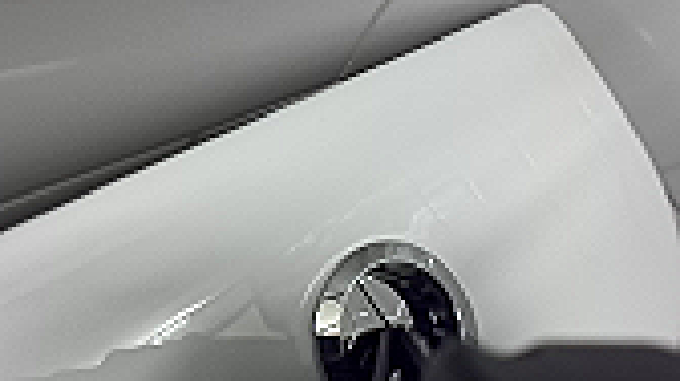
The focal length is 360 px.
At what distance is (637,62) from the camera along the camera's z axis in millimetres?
246

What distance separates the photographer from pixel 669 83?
24.1 centimetres

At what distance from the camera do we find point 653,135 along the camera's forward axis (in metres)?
0.26

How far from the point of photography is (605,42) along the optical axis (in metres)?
0.25
